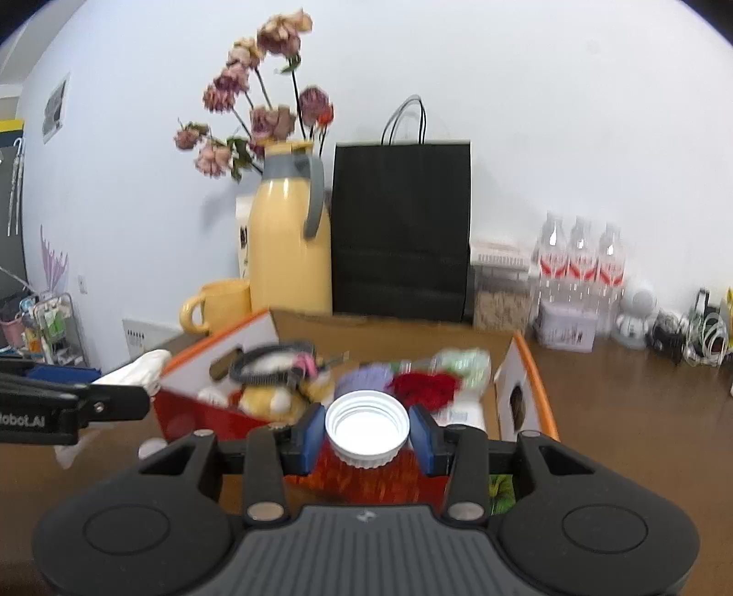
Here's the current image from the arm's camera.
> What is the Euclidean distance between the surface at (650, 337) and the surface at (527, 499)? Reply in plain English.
Between the surface at (650, 337) and the surface at (527, 499), the distance is 71.2 cm.
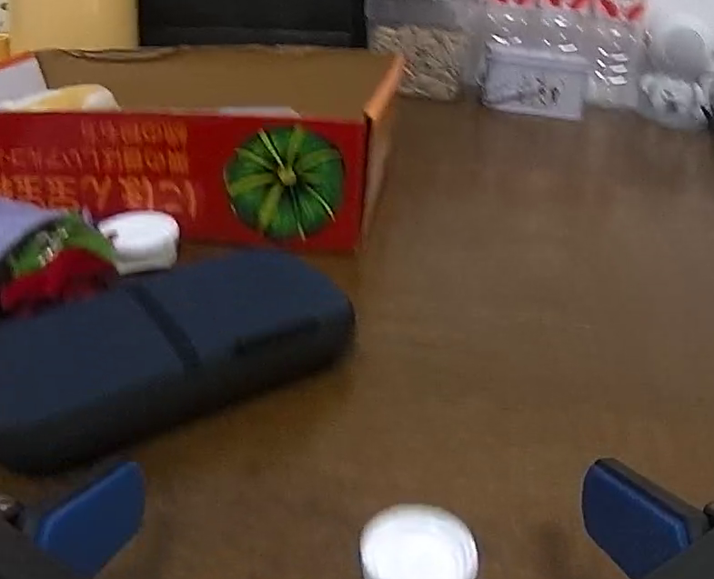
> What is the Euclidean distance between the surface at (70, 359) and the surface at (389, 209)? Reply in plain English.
Between the surface at (70, 359) and the surface at (389, 209), the distance is 23.0 cm.
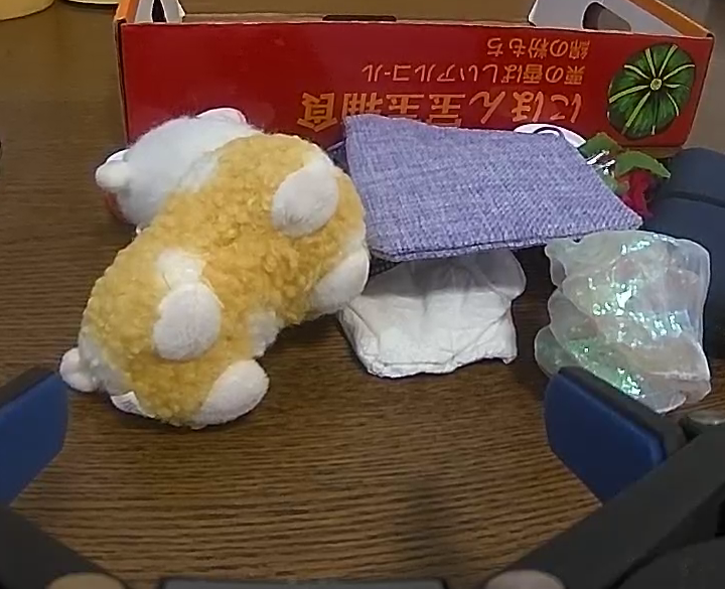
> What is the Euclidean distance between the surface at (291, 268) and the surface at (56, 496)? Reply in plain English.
Between the surface at (291, 268) and the surface at (56, 496), the distance is 9.7 cm.
